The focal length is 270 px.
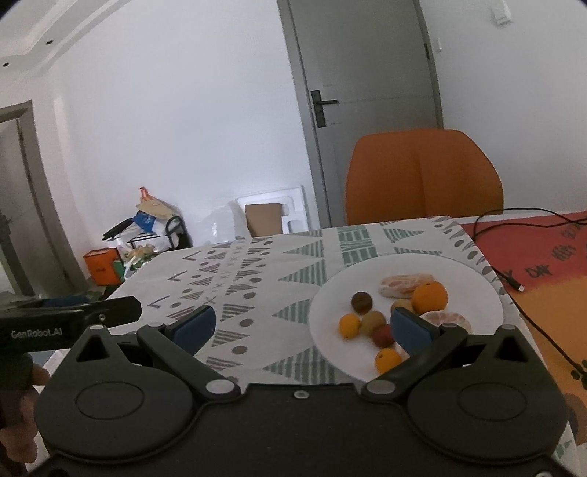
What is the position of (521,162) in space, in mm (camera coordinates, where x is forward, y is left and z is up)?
(763, -842, 309)

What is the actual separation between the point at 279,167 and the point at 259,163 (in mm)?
138

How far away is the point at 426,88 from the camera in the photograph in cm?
137.9

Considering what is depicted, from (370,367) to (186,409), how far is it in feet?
0.736

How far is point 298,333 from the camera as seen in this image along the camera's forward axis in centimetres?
30.6

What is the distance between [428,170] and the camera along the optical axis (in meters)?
0.728

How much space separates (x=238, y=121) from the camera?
1.614 meters

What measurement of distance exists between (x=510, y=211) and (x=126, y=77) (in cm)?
239.6

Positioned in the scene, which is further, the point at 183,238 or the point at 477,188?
the point at 183,238

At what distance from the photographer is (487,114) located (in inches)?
36.38

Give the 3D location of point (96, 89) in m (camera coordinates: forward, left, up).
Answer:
(1.517, 1.704, 1.280)

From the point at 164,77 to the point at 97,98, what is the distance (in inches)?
29.15

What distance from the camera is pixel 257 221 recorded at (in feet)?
5.987

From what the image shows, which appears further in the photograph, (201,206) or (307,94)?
(201,206)

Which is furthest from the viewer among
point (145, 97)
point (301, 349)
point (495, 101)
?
point (145, 97)

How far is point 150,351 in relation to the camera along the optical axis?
0.070 meters

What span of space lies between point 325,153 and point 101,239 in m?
2.209

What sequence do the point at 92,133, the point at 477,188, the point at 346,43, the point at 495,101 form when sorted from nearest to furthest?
the point at 477,188
the point at 495,101
the point at 346,43
the point at 92,133

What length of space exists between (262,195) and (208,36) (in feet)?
3.914

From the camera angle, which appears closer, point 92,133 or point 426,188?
point 426,188

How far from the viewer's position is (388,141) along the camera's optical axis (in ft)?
2.415

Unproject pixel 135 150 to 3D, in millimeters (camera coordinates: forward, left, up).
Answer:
(1749, 1279, 713)

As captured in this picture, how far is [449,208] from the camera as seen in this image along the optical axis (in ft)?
2.358
